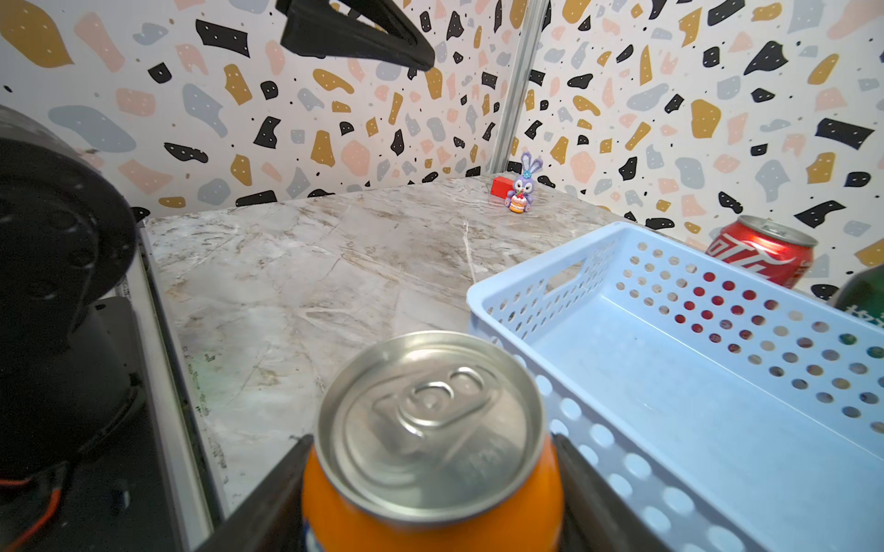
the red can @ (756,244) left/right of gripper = right
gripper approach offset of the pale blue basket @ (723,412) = 11.1 centimetres
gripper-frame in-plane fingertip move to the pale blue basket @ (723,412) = right 22.3 centimetres / down 11.0 centimetres
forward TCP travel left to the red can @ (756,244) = 18.4 centimetres
